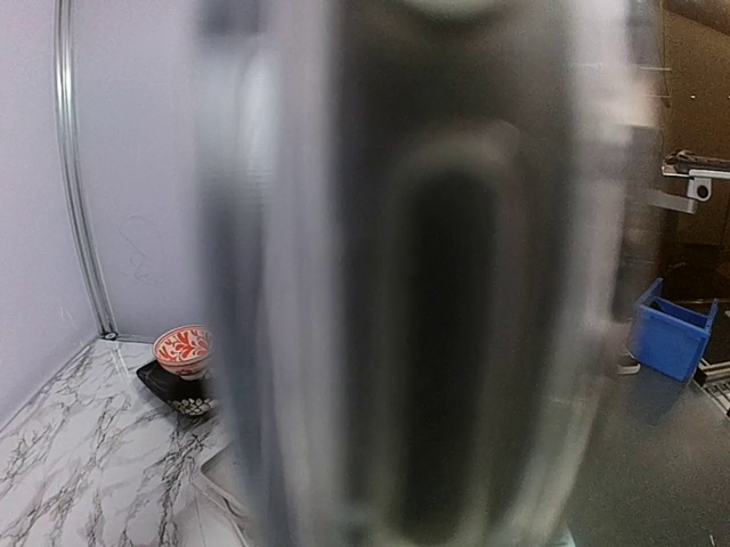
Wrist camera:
(1) Say the depth of pixel x=97, y=474.
a) 340.6 cm b) 163.6 cm c) 78.6 cm d) 37.8 cm
Solution: d) 37.8 cm
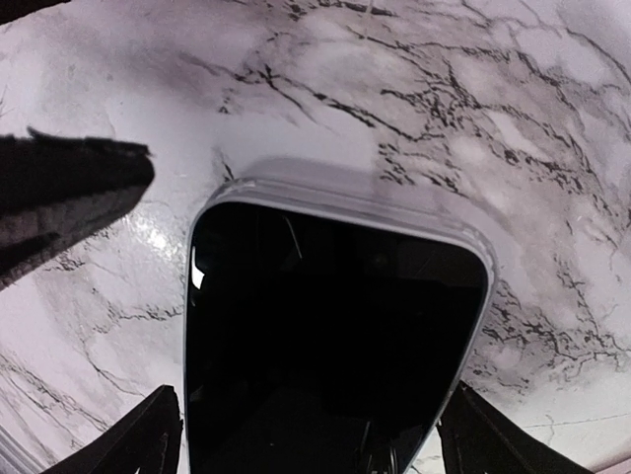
(2) Say the depth of pixel x=383, y=174.
a) 4.0 cm b) 8.4 cm
Solution: b) 8.4 cm
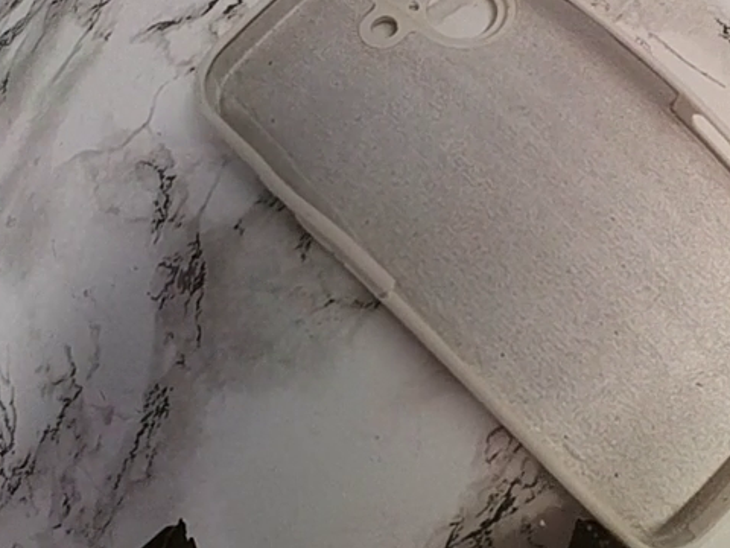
(3) Say the depth of pixel x=694, y=47.
a) 9.9 cm b) 6.3 cm c) 4.0 cm d) 2.5 cm
Solution: a) 9.9 cm
